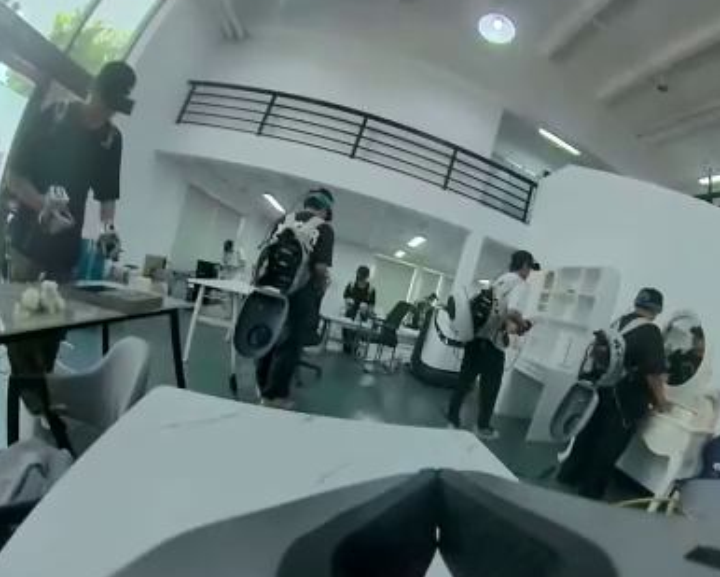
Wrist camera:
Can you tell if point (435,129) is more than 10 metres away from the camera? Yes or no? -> no
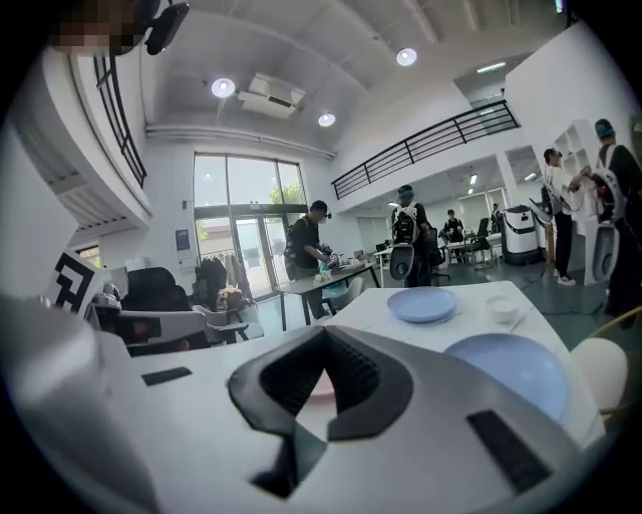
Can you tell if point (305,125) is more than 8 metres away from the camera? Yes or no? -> no
